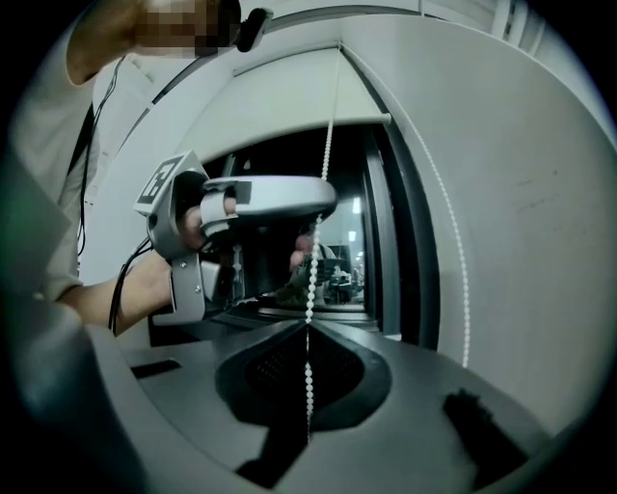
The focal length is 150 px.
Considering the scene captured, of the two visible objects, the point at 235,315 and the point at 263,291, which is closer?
the point at 263,291

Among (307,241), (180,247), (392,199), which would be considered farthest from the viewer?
(392,199)

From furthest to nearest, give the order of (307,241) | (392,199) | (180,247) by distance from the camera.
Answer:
(392,199) → (307,241) → (180,247)

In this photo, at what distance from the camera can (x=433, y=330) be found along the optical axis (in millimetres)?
157

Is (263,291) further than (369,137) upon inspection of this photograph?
No

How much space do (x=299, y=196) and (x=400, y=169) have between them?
0.759ft

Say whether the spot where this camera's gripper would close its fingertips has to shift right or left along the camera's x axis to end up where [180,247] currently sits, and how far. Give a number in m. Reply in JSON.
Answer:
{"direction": "left", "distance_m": 0.085}

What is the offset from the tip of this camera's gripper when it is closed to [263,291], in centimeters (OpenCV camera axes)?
(-4.1, -0.8, 3.4)

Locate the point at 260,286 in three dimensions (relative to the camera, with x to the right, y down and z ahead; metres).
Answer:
(-0.051, 0.039, 0.140)

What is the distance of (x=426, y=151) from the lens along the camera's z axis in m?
0.168

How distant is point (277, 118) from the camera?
0.292 metres

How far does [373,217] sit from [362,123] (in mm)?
269

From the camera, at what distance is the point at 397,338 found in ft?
0.646

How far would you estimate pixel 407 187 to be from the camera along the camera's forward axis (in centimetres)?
20.8

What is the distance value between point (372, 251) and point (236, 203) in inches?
10.22

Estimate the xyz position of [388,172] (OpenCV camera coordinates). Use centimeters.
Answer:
(15.9, -15.5, 26.0)

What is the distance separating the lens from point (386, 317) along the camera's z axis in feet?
0.690

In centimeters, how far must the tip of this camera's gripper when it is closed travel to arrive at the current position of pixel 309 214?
7.8

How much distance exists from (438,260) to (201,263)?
0.282m

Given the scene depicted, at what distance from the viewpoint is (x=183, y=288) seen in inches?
3.32

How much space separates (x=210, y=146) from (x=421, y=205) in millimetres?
547

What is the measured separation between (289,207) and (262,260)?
7.1cm

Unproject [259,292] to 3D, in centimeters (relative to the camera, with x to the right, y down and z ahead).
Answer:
(-5.2, 4.6, 13.9)

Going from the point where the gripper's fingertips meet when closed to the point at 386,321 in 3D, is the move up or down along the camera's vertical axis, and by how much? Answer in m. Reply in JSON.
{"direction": "down", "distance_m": 0.070}

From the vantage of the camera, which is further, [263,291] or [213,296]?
[263,291]

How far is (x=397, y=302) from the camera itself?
211 mm

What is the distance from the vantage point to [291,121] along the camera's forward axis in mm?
278
